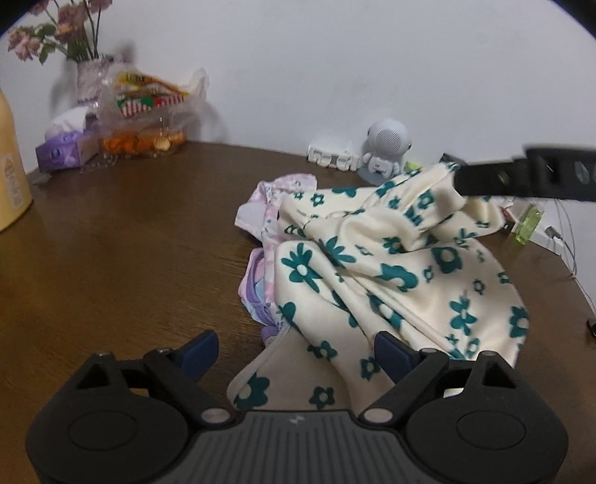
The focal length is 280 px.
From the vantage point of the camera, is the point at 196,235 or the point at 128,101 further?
the point at 128,101

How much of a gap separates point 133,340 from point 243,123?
0.501 metres

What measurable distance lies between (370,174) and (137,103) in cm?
47.9

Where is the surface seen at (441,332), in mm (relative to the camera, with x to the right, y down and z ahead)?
(94, 41, 160)

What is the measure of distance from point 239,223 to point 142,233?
12.6 centimetres

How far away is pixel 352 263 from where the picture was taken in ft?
0.550

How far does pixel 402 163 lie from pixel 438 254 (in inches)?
16.38

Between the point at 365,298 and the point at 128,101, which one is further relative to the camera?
the point at 128,101

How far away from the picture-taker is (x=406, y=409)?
0.201ft

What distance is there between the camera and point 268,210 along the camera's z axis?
0.952ft

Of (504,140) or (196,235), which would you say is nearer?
(196,235)

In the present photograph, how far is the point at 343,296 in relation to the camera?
0.548 ft

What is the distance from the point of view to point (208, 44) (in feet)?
1.347

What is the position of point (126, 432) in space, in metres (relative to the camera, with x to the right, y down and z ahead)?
(-0.039, 0.037, 0.046)

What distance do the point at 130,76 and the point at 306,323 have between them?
54.5cm

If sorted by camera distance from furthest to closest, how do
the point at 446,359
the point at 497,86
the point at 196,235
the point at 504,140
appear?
the point at 504,140 > the point at 497,86 > the point at 196,235 > the point at 446,359

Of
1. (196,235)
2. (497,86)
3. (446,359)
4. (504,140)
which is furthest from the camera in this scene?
(504,140)

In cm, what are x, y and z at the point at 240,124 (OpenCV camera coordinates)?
(-12.1, -31.4, 53.4)

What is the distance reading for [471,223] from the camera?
0.166 metres

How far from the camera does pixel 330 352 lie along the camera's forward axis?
14.8 cm

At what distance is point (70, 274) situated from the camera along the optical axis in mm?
233

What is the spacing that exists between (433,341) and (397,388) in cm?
10.0

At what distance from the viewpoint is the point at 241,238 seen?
0.319 metres
